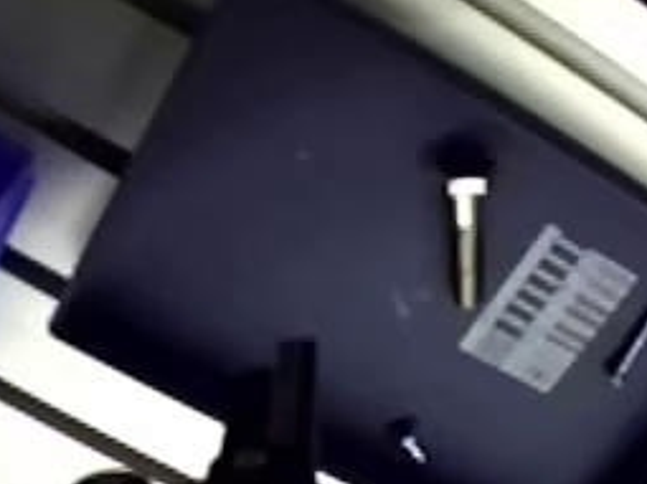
the white printed label at pixel 567,285 to the dark tray at pixel 272,231 straight line: 9 centimetres
the white printed label at pixel 567,285 grip opening: 5 centimetres
